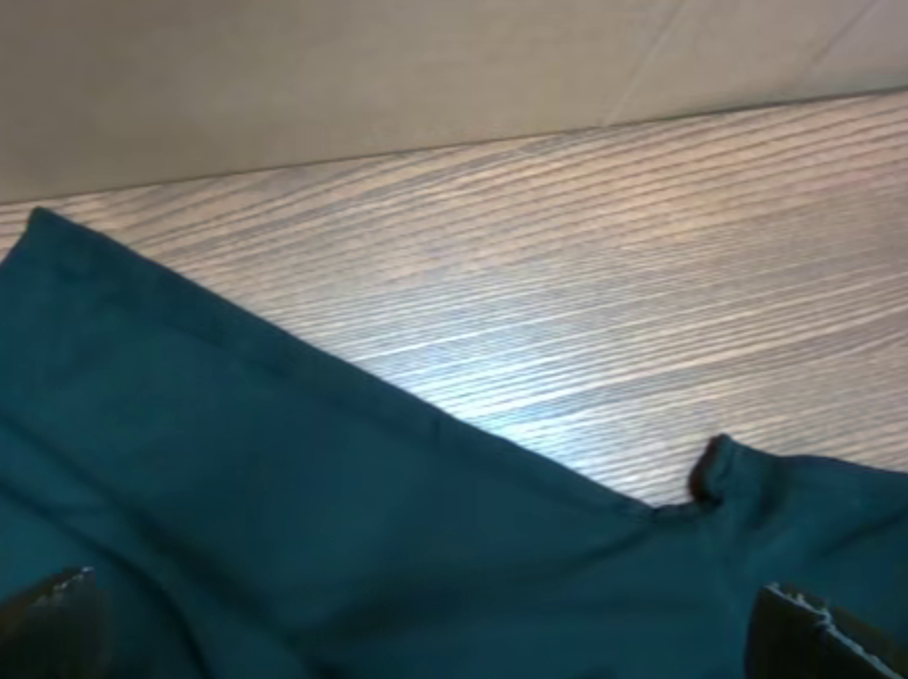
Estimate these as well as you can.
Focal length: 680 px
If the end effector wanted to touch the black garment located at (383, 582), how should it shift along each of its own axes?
Left 2.2 centimetres; down 16.5 centimetres; forward 17.6 centimetres
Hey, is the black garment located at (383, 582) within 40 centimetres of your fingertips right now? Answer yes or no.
Yes
